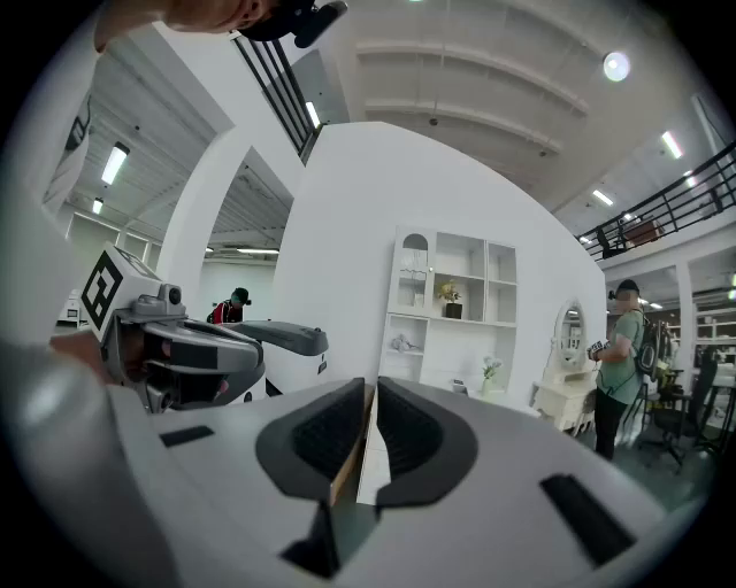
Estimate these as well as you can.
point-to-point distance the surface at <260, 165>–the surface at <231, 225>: 2.64 m
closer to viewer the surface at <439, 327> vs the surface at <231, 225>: the surface at <439, 327>
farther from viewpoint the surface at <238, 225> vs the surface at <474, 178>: the surface at <238, 225>
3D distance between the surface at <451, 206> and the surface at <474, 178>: 0.54 m
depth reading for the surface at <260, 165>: 1.21 m
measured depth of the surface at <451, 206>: 1.50 m
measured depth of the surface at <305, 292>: 1.54 m
